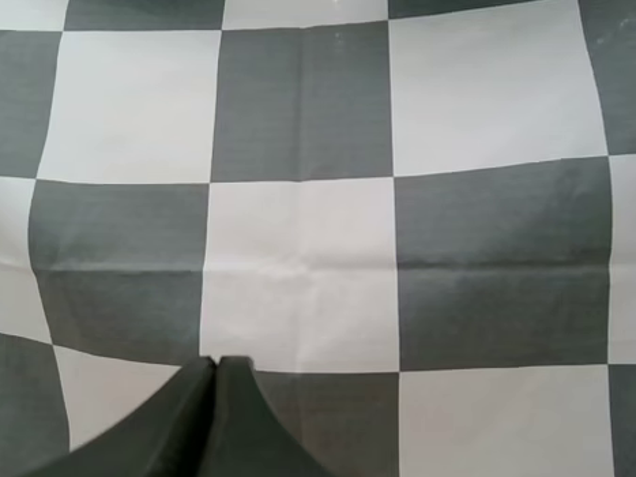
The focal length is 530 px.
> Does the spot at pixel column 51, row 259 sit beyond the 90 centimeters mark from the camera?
No.
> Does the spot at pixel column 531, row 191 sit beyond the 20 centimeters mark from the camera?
Yes.
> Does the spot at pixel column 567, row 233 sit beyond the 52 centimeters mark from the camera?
No.
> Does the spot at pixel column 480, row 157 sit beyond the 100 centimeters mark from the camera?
No.
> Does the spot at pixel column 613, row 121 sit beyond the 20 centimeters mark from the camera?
Yes.
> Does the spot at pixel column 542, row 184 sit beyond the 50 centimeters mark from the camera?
No.
